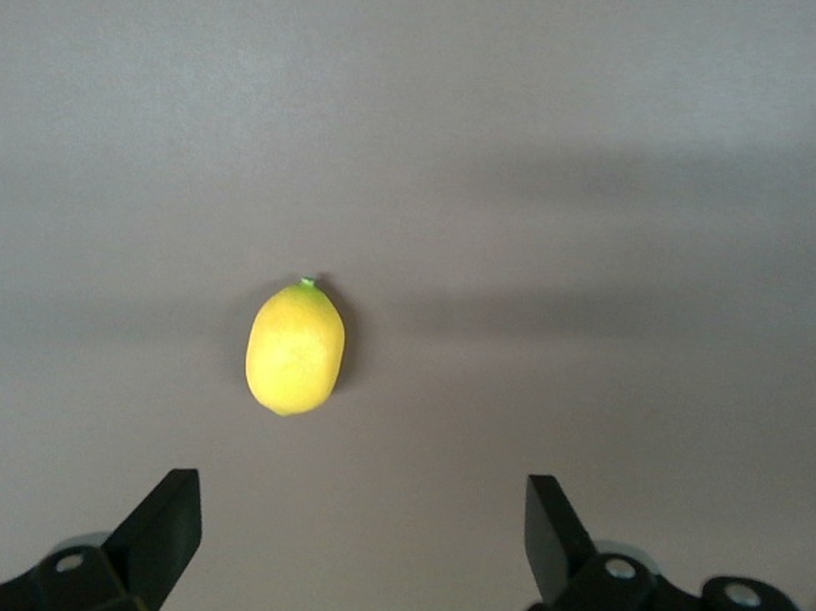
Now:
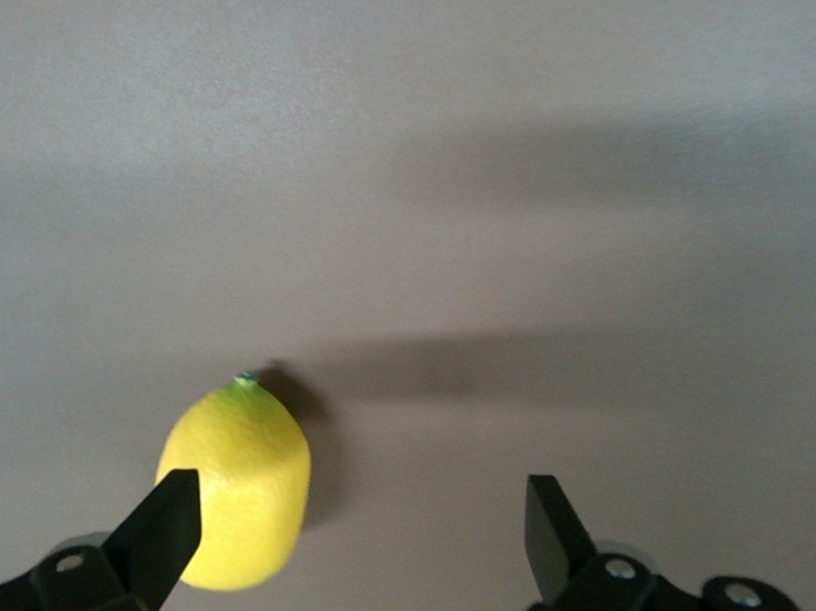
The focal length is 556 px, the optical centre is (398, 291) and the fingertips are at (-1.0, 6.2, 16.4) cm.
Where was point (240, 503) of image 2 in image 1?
[307, 349]
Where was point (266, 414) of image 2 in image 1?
[321, 301]
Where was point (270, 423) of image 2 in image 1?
[324, 306]
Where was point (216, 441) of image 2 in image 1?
[293, 312]
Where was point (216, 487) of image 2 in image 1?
[294, 337]
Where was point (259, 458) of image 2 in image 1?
[318, 325]
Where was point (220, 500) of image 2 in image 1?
[296, 345]
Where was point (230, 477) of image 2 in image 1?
[302, 333]
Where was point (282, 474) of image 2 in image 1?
[330, 335]
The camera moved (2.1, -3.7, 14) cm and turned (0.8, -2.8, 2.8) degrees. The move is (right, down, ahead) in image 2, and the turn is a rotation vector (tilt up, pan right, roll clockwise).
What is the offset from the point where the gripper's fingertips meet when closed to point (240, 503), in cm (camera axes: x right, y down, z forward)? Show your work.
Same point in image 1: (307, 349)
Lens distortion: small
With the camera's turn undone = (307, 349) rotated by (-0.8, 2.8, -2.8) degrees = (338, 360)
Shift in y = 360 − 503 = -143 px
Pixels from centre = 360 − 291 = 69 px
Depth = (focal length × move down − pixels from centre × move ahead) / shift = (556 × (-3.7) − 69 × 14) / (-143) = (-2057.2 − 966) / (-143) = -3023.2 / (-143) = 21.1 cm
Right of the camera = (x − centre x) × depth / focal length = (240 − 398) × 21.1 / 556 = -6.0 cm
Down from the camera = (y − centre y) × depth / focal length = (503 − 291) × 21.1 / 556 = 8.0 cm
From the fingertips = (right, down, depth) − fingertips = (-6.0, 8.0, 21.1) − (-1.0, 6.2, 16.4) = (-5.0, 1.8, 4.7) cm
Between the fingers? no
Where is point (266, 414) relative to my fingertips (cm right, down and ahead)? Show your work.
Same point in image 1: (321, 301)
Lens distortion: small
With the camera's turn undone = (321, 301) rotated by (-0.8, 2.8, -2.8) degrees = (349, 312)
Shift in y = 312 − 414 = -102 px
Pixels from centre = 312 − 291 = 21 px
Depth = (focal length × move down − pixels from centre × move ahead) / shift = (556 × (-3.7) − 21 × 14) / (-102) = (-2057.2 − 294) / (-102) = -2351.2 / (-102) = 23.1 cm
Right of the camera = (x − centre x) × depth / focal length = (266 − 398) × 23.1 / 556 = -5.5 cm
Down from the camera = (y − centre y) × depth / focal length = (414 − 291) × 23.1 / 556 = 5.1 cm
From the fingertips = (right, down, depth) − fingertips = (-5.5, 5.1, 23.1) − (-1.0, 6.2, 16.4) = (-4.5, -1.1, 6.7) cm
Between the fingers? no
